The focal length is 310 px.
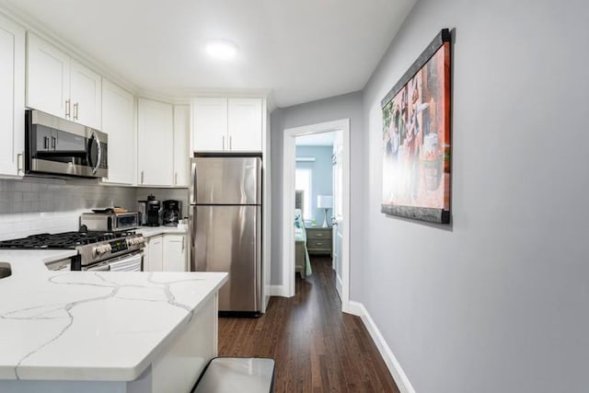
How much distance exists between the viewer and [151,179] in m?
3.54

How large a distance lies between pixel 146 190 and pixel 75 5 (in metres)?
2.34

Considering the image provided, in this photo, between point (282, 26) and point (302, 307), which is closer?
point (282, 26)

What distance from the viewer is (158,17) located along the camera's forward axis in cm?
203

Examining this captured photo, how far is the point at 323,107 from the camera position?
12.1 feet

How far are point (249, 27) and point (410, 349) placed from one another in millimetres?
2369

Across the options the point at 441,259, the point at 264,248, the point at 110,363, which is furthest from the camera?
the point at 264,248

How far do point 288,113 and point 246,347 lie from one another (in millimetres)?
2732

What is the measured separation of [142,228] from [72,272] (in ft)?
7.06

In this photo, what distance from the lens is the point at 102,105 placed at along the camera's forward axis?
2914mm

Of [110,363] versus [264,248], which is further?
[264,248]

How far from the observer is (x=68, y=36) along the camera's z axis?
2.33 m

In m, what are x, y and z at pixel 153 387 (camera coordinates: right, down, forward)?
(-0.36, 0.49, 0.80)

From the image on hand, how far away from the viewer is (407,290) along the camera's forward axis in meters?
2.00

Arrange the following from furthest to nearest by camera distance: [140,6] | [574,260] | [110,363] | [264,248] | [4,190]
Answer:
[264,248] → [4,190] → [140,6] → [574,260] → [110,363]

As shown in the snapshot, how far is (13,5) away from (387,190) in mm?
2793

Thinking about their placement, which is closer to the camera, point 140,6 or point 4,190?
point 140,6

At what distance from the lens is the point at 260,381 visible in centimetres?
111

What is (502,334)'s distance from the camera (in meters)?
1.05

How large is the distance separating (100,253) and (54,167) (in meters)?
0.71

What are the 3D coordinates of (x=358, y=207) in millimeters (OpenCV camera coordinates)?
(708, 122, 3430)

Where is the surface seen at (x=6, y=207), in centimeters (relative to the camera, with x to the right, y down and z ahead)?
(-214, 8, 230)

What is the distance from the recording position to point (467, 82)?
1.29 meters
